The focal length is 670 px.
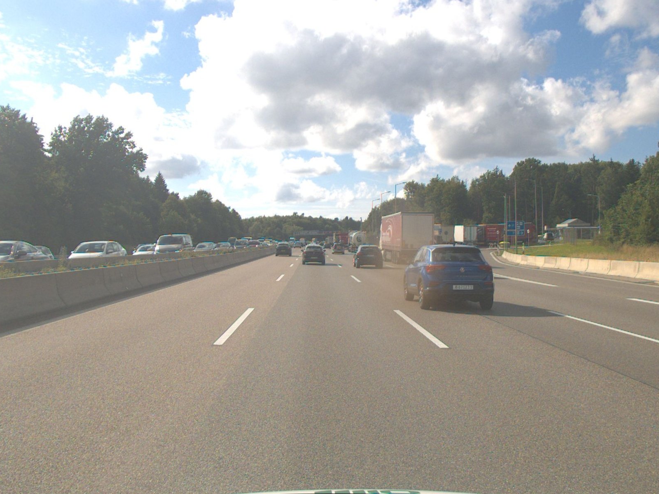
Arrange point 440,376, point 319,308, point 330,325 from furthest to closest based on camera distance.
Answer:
point 319,308 → point 330,325 → point 440,376

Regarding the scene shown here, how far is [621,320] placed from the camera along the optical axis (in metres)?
14.0

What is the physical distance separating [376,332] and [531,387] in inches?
186

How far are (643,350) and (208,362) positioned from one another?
6406 mm

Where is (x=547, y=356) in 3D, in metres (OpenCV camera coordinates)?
(3.11, 1.48, 9.44)

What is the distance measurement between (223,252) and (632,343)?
125ft

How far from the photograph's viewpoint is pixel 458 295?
1462 centimetres

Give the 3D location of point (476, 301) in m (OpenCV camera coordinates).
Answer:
(3.24, 1.14, 14.62)

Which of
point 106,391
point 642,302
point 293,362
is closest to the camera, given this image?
point 106,391

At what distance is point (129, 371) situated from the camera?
317 inches

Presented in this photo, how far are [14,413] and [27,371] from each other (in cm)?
201

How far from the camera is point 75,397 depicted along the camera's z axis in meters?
6.70

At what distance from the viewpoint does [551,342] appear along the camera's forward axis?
1055 centimetres

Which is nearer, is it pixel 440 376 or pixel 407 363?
pixel 440 376

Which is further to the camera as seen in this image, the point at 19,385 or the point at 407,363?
the point at 407,363

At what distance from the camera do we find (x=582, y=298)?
19.4 metres

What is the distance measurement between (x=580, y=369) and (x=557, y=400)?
1.96 m

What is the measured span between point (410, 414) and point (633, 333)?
292 inches

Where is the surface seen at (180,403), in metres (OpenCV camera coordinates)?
(-1.44, 1.44, 6.44)

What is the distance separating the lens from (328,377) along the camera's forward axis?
7848 millimetres

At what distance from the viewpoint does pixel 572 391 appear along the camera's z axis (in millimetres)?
7084

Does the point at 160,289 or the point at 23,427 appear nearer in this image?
the point at 23,427

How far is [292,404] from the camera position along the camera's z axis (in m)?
6.46
